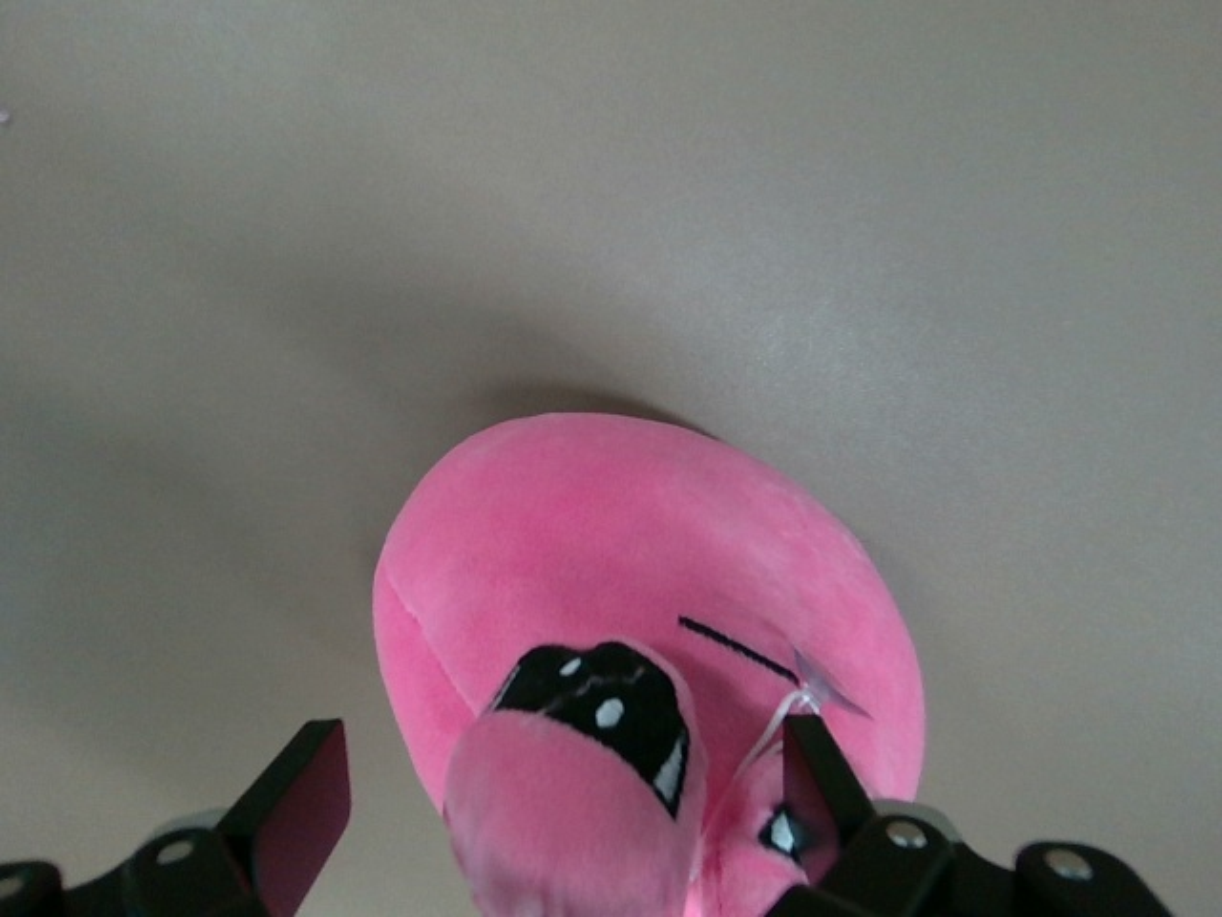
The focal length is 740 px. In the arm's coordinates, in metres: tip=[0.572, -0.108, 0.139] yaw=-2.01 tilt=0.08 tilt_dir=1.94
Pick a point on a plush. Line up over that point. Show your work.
Plush: pixel (613, 597)
Spot straight below the gripper: (566, 730)
Offset right in the image ≈ 0.009 m
Offset up in the image ≈ 0.019 m
Image right, in the arm's axes = (cos(yaw), sin(yaw)) = (cos(-2.01), sin(-2.01)) = (-0.425, -0.905)
Image up, in the arm's axes = (-sin(yaw), cos(yaw)) = (0.905, -0.425)
Move = offset right * image right + offset up * image up = 0.009 * (-0.425, -0.905) + 0.019 * (0.905, -0.425) = (0.013, -0.016) m
Goal = tip + move = (0.572, -0.108) + (0.013, -0.016) = (0.585, -0.124) m
Length of the move = sqrt(0.013^2 + (-0.016)^2) = 0.021 m
Lined up before the move (within 0.02 m)? 0.021 >= 0.02, so no
